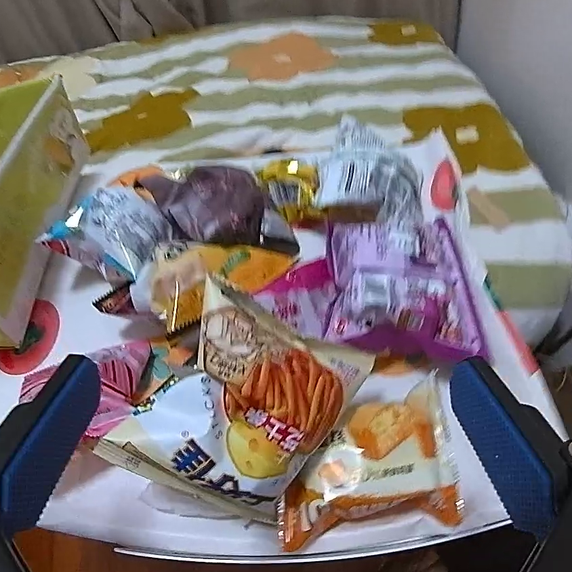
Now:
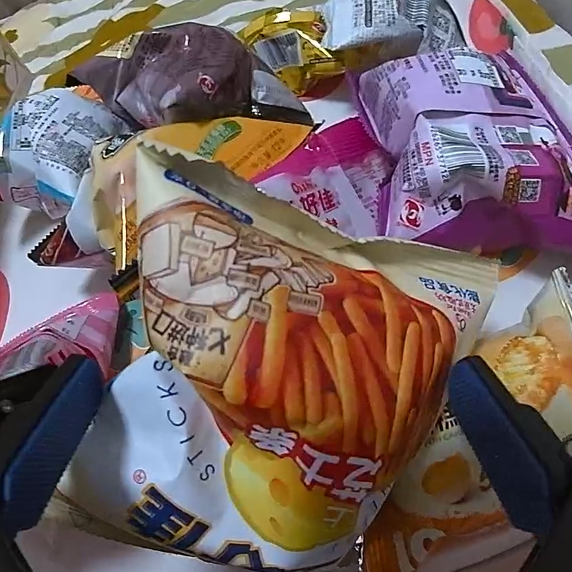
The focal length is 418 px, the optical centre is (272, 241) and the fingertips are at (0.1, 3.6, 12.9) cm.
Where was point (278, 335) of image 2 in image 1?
[265, 370]
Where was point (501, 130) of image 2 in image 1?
[408, 283]
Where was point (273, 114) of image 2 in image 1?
[272, 244]
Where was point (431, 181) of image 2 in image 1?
[354, 310]
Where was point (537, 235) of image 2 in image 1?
[423, 349]
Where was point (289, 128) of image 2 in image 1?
[280, 257]
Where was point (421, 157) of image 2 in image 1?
[351, 295]
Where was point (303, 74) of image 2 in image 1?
[298, 212]
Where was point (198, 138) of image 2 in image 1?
[223, 259]
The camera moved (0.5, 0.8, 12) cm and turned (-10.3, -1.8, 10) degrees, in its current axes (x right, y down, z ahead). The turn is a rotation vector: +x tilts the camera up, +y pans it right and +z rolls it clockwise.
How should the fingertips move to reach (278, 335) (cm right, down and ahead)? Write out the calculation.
In image 1: (265, 370)
Lens distortion: too large to triangulate
Depth by eye ≈ 7.3 cm
Right of the camera = (x - centre x) · depth / focal length = (278 - 272) · 7.3 / 418 = 0.1 cm
Down from the camera = (y - centre y) · depth / focal length = (335 - 241) · 7.3 / 418 = 1.6 cm
Offset = (right, down, depth) - fingertips = (0.1, 1.6, 7.3) - (0.1, 3.6, 12.9) = (0.0, -2.0, -5.6) cm
Would closing now pinch that exact spot? no
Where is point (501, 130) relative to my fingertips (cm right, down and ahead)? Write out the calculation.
In image 1: (408, 283)
Lens distortion: too large to triangulate
Depth by eye ≈ 15.0 cm
Right of the camera ≈ 9.5 cm
Down from the camera ≈ -4.6 cm
Offset = (right, down, depth) - fingertips = (9.5, -4.6, 15.0) - (0.1, 3.6, 12.9) = (9.4, -8.2, 2.1) cm
Would closing now pinch that exact spot? no
